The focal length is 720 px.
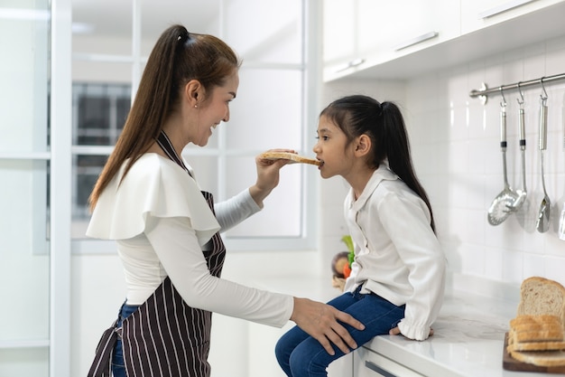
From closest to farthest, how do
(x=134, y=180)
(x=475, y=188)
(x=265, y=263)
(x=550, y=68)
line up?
(x=134, y=180) → (x=550, y=68) → (x=475, y=188) → (x=265, y=263)

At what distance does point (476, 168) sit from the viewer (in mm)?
2418

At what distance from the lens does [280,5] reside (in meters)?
3.03

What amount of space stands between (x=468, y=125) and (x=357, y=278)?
0.92 m

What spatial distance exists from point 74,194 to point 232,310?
5.50ft

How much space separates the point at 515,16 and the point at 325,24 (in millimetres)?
1340

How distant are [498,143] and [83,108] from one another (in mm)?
3031

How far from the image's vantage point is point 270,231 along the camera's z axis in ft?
10.1

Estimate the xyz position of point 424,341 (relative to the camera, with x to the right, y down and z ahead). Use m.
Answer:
(0.31, 0.34, 1.60)

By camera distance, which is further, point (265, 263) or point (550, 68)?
point (265, 263)

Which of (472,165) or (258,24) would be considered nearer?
(472,165)

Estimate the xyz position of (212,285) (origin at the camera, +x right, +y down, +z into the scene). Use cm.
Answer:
(-14, 19, 141)

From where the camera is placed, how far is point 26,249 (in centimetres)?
271

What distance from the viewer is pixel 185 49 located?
4.88ft

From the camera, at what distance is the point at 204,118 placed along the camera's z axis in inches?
60.1

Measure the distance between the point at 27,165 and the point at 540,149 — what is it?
1805 mm

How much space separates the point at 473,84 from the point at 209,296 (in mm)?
1405

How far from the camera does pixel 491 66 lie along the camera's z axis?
7.64ft

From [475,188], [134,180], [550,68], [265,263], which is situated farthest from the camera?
[265,263]

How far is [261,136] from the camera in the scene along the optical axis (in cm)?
305

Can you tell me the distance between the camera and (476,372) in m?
1.34

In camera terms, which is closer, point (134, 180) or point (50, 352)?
point (134, 180)

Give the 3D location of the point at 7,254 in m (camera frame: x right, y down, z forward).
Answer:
(-1.03, 0.25, 2.71)
